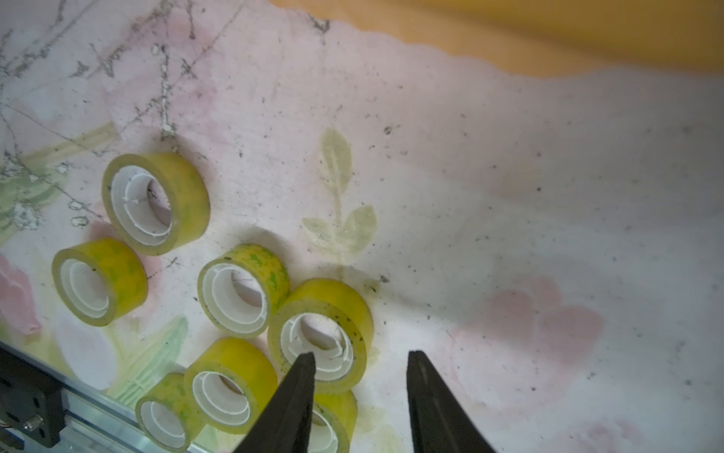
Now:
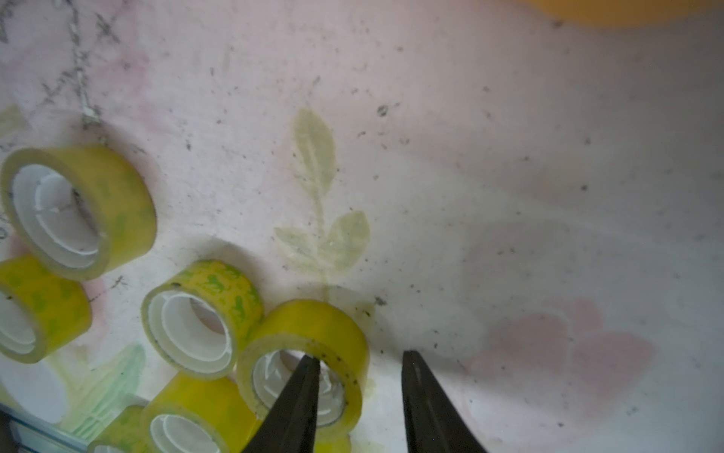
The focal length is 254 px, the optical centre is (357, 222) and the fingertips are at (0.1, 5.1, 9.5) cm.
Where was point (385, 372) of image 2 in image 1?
[388, 341]
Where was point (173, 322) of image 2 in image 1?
[219, 292]
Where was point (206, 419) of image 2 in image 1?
[240, 375]
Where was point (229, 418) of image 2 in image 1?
[257, 376]
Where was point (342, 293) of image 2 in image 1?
[353, 272]
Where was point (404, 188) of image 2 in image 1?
[403, 188]
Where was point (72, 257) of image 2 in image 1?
[146, 237]
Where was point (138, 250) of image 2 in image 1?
[195, 234]
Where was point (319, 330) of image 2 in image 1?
[334, 298]
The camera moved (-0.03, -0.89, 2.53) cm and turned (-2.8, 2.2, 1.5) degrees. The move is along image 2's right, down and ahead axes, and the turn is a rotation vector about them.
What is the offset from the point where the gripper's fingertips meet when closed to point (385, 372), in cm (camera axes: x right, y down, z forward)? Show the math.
In image 1: (388, 341)
Lens distortion: small
Corrected for the turn = (388, 341) rotated by (2.8, -2.2, -1.5) degrees = (380, 325)
Parallax in y = 325 - 372 = -47 px
Pixels from centre = 325 - 222 = 103 px
Depth = (focal length · move down - pixels from centre · move ahead) / parallax = (254 · (-0.89) - 103 · 2.53) / (-47) = (-226.06 - 260.59) / (-47) = -486.65 / (-47) = 10.4 cm
Right of the camera ≈ 1.1 cm
Down from the camera ≈ 5.7 cm
Offset = (right, down, depth) - fingertips = (1.1, 5.7, 10.4) - (0.1, 5.1, 9.5) = (1.0, 0.6, 0.9) cm
Would closing now pinch that exact spot? maybe
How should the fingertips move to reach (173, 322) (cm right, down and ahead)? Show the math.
In image 1: (219, 292)
Lens distortion: small
Corrected for the turn = (219, 292) rotated by (2.8, -2.2, -1.5) degrees = (210, 284)
Parallax in y = 284 - 322 = -38 px
Pixels from centre = 284 - 222 = 62 px
Depth = (focal length · move down - pixels from centre · move ahead) / parallax = (254 · (-0.89) - 62 · 2.53) / (-38) = (-226.06 - 156.86) / (-38) = -382.92 / (-38) = 10.1 cm
Right of the camera ≈ -7.3 cm
Down from the camera ≈ 3.7 cm
Offset = (right, down, depth) - fingertips = (-7.3, 3.7, 10.1) - (0.1, 5.1, 9.5) = (-7.4, -1.4, 0.6) cm
Would closing now pinch that exact spot? no
